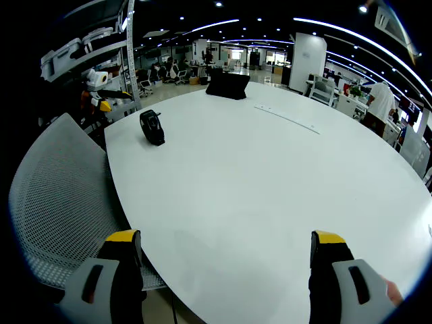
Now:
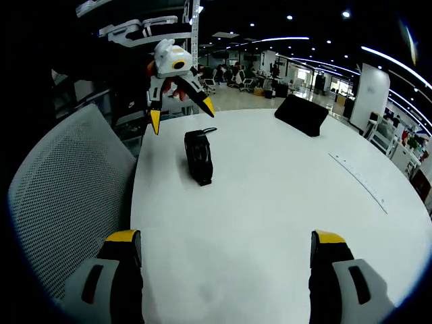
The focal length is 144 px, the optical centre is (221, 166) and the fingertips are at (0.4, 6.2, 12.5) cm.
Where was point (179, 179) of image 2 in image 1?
[142, 148]
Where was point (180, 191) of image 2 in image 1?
[142, 155]
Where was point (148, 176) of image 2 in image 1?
[117, 150]
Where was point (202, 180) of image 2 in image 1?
[158, 142]
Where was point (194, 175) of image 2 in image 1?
[151, 141]
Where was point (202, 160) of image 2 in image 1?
[155, 127]
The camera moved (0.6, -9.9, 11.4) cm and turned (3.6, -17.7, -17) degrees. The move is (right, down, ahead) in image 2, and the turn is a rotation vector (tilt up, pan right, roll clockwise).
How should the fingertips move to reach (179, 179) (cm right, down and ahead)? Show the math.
In image 1: (142, 148)
Lens distortion: too large to triangulate
Depth ≈ 29.9 cm
Right of the camera ≈ -8.8 cm
Down from the camera ≈ 3.0 cm
Offset = (right, down, depth) - fingertips = (-8.8, 3.0, 29.9) - (0.4, 6.2, 12.5) = (-9.2, -3.2, 17.4) cm
Would the fingertips close on that exact spot? no
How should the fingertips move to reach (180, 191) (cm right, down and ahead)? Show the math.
In image 1: (142, 155)
Lens distortion: too large to triangulate
Depth ≈ 27.4 cm
Right of the camera ≈ -8.0 cm
Down from the camera ≈ 5.0 cm
Offset = (right, down, depth) - fingertips = (-8.0, 5.0, 27.4) - (0.4, 6.2, 12.5) = (-8.4, -1.2, 14.9) cm
Would the fingertips close on that exact spot? no
